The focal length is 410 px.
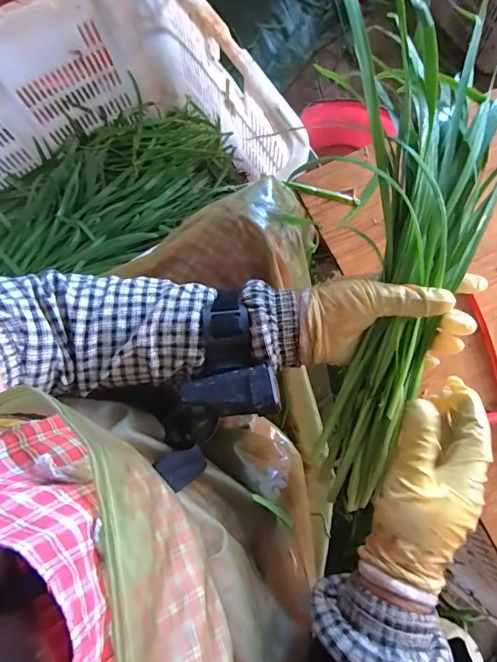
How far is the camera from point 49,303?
0.316 m

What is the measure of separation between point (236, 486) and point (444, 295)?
22.9 cm

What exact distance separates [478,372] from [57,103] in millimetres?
823

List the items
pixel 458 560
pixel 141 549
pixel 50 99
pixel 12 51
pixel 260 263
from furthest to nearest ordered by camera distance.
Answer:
1. pixel 50 99
2. pixel 12 51
3. pixel 458 560
4. pixel 260 263
5. pixel 141 549

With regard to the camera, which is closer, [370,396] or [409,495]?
[409,495]

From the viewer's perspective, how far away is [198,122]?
828mm

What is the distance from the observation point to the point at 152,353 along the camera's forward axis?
12.98 inches

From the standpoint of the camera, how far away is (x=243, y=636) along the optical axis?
0.914 feet

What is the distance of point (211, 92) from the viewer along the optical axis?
74.3cm

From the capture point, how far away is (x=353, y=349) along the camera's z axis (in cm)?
34.3

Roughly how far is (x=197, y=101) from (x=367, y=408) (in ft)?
2.372

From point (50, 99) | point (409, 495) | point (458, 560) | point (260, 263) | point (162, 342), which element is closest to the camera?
point (409, 495)

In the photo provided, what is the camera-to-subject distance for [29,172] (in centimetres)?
84.1

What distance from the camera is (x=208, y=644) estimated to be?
8.37 inches

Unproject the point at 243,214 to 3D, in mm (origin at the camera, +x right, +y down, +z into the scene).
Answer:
(-3, -117, 417)

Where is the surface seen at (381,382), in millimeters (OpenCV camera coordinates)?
(110, 42, 333)

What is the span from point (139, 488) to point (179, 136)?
30.00 inches

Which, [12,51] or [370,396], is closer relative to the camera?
[370,396]

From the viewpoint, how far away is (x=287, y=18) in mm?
1043

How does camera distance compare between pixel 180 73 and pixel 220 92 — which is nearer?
pixel 220 92

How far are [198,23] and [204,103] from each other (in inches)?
6.69

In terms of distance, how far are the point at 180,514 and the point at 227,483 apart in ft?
0.368

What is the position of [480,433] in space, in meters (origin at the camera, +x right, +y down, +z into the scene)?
(0.170, 0.075, 0.290)
